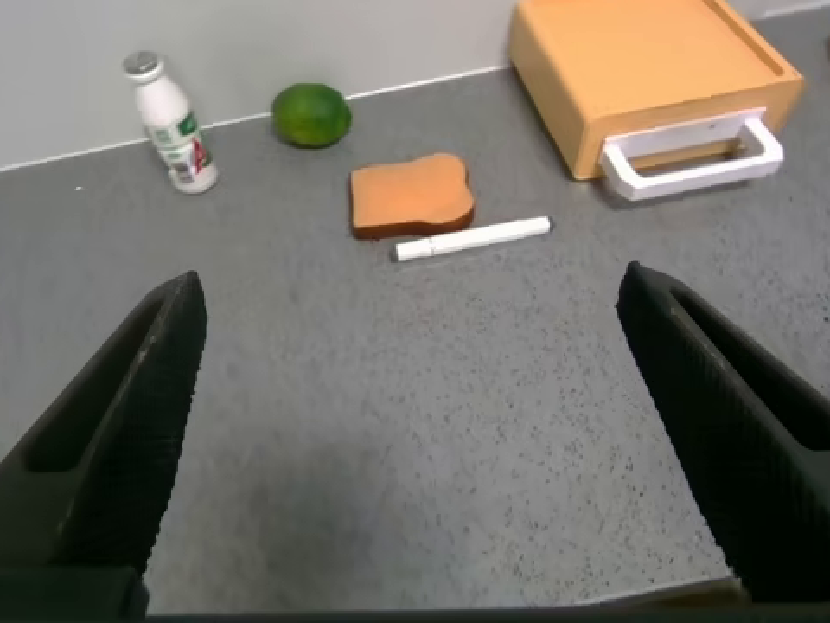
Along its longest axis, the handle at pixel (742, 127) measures 15.2 cm.
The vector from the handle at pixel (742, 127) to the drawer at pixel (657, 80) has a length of 8.9 cm.
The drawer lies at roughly 51.0 cm from the camera.
